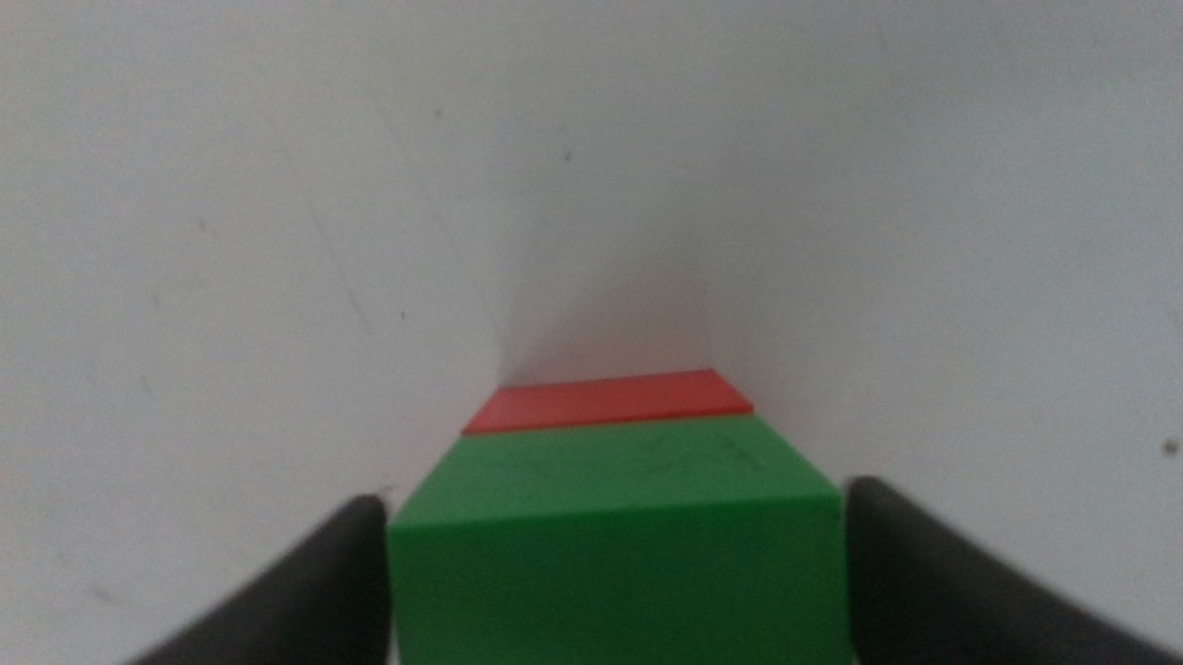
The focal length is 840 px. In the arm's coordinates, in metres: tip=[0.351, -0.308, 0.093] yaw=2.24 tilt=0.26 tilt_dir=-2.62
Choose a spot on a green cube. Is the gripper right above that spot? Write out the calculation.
Green cube: at (620, 544)
Going straight down, the gripper lands at: (618, 550)
Error right in the picture ≈ -0.002 m
Error up in the picture ≈ 0.008 m
Picture right, in the arm's axes = (cos(yaw), sin(yaw)) = (cos(2.24), sin(2.24)) = (-0.620, 0.784)
Picture up, in the arm's axes = (-sin(yaw), cos(yaw)) = (-0.784, -0.620)
Move = error right × picture right + error up × picture up = -0.002 × (-0.620, 0.784) + 0.008 × (-0.784, -0.620) = (-0.005, -0.007) m
Goal = tip + move = (0.351, -0.308) + (-0.005, -0.007) = (0.346, -0.315) m
Length of the move = √((-0.005)² + (-0.007)²) = 0.009 m
Lined up (within 0.02 m)? 0.009 < 0.02, so yes
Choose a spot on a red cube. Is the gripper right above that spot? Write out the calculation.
Red cube: at (607, 399)
Going straight down, the gripper lands at: (618, 550)
Error right in the picture ≈ 0.001 m
Error up in the picture ≈ 0.012 m
Picture right, in the arm's axes = (cos(yaw), sin(yaw)) = (cos(2.24), sin(2.24)) = (-0.620, 0.784)
Picture up, in the arm's axes = (-sin(yaw), cos(yaw)) = (-0.784, -0.620)
Move = error right × picture right + error up × picture up = 0.001 × (-0.620, 0.784) + 0.012 × (-0.784, -0.620) = (-0.010, -0.007) m
Goal = tip + move = (0.351, -0.308) + (-0.010, -0.007) = (0.341, -0.315) m
Length of the move = √((-0.010)² + (-0.007)²) = 0.012 m
Lined up (within 0.02 m)? 0.012 < 0.02, so yes
